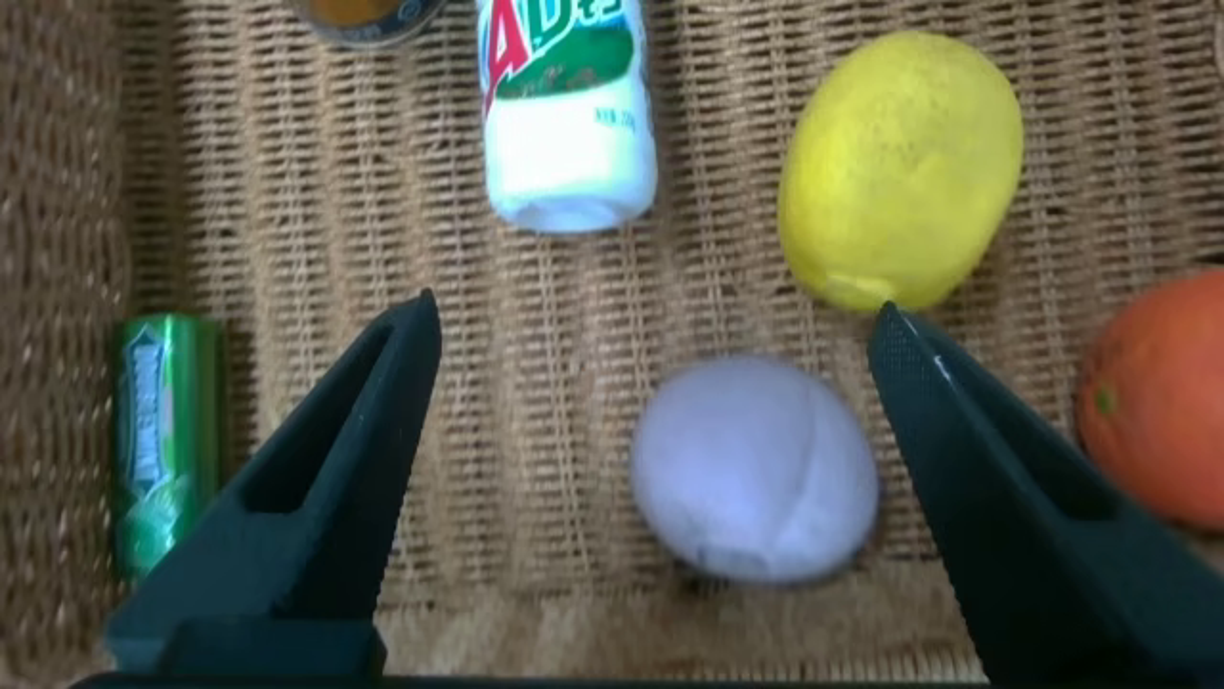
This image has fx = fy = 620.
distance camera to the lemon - 157 mm
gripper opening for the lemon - 59 mm
